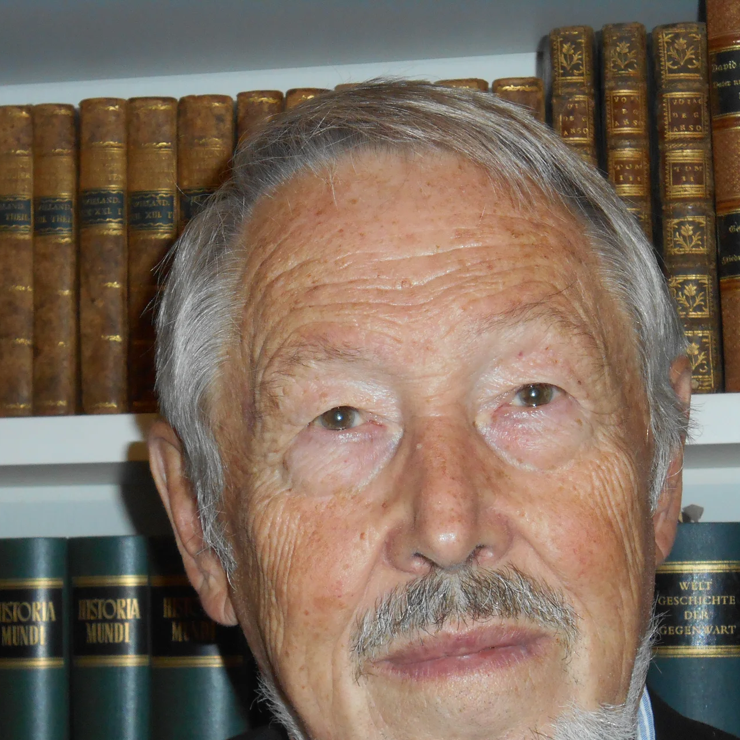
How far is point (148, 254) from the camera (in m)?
1.047
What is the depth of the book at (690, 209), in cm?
102.4
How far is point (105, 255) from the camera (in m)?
1.052
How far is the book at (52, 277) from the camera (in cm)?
106.7
